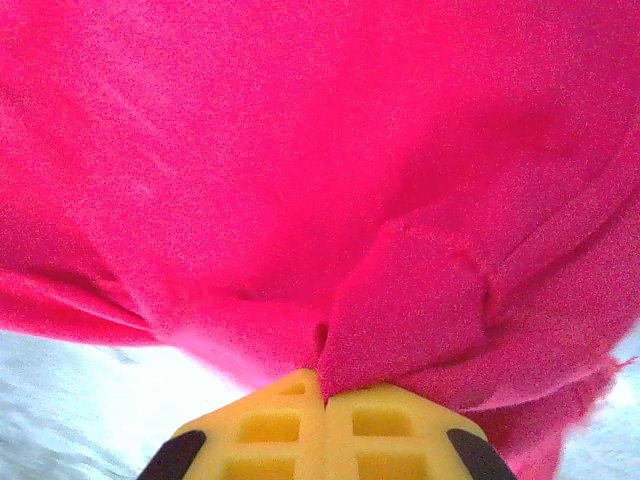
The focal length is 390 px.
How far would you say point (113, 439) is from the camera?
0.30m

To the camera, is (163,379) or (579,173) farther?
(163,379)

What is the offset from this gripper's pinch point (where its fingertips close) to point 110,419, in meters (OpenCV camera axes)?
(-0.162, 0.101, 0.202)

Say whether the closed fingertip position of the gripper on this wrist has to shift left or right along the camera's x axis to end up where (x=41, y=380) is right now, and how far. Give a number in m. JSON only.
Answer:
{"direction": "left", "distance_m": 0.237}

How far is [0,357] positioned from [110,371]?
14.4 centimetres

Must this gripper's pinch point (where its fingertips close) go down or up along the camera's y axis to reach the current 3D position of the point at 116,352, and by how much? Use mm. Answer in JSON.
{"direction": "down", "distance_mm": 46}

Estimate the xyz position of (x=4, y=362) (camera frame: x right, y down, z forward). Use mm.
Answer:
(-283, 109, 346)

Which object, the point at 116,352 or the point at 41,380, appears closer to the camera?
the point at 116,352

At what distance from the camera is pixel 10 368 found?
34.3 centimetres

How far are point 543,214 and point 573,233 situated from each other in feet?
0.04

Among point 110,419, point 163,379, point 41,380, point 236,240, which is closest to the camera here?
point 236,240

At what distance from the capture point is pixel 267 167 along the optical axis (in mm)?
184

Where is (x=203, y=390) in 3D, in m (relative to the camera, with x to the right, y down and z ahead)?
(-0.077, 0.097, 0.252)

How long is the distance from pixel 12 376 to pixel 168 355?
0.20m

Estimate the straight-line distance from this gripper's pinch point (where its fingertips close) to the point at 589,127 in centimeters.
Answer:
12.9

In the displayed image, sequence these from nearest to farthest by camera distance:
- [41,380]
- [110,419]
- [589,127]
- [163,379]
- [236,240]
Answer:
[589,127] < [236,240] < [163,379] < [110,419] < [41,380]

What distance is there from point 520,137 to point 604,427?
12.6cm

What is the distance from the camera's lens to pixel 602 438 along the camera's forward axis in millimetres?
163

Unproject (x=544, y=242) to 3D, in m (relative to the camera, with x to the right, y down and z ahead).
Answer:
(0.079, 0.001, 0.136)

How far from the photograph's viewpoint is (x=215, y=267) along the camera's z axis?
0.655 feet

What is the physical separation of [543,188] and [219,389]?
21.2 centimetres

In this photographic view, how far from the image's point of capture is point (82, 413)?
309 millimetres

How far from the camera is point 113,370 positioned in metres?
0.29

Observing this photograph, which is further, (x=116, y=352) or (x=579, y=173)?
(x=116, y=352)

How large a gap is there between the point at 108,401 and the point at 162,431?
0.179 feet

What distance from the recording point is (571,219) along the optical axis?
136mm

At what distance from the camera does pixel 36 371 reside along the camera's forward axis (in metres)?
0.33
